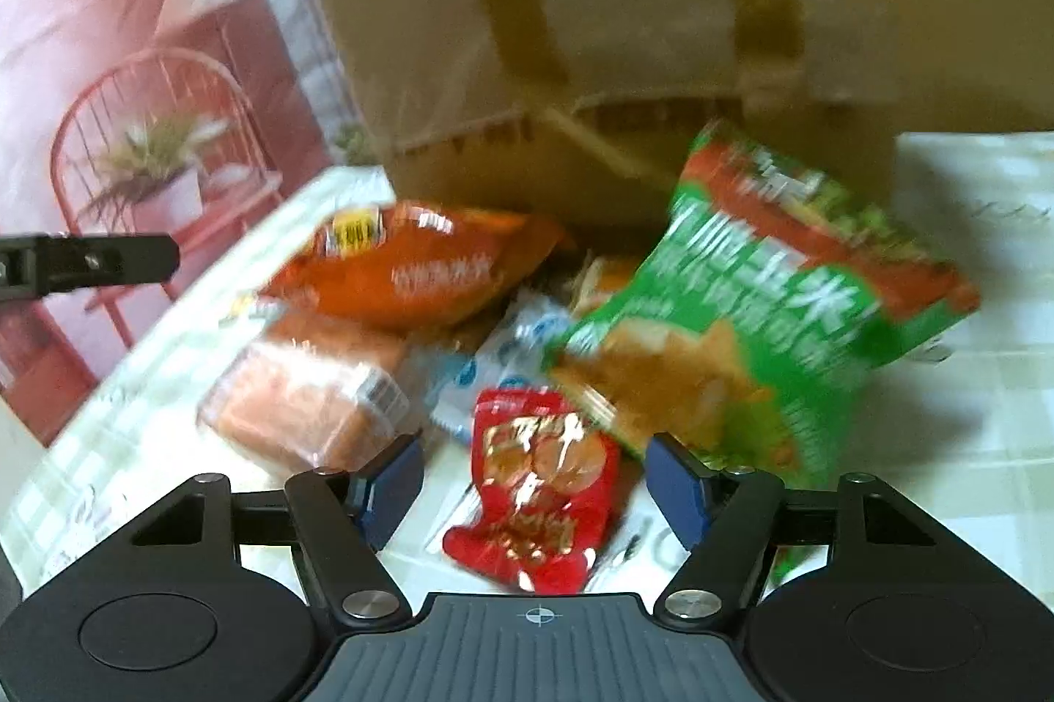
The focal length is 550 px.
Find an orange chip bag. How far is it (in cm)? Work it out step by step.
Location: (405, 264)
Edge pixels: (406, 330), (421, 203)
Apparent size = √((421 - 406)² + (330 - 203)²) = 128 px
Real size ≈ 5.9 cm
Depth = focal length · real size / apparent size = 550 · 5.9 / 128 = 25.4 cm
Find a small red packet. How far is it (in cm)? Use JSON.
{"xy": [544, 470], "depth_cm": 19.1}
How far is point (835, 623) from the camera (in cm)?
4.8
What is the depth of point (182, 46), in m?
0.750
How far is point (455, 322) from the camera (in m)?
0.263
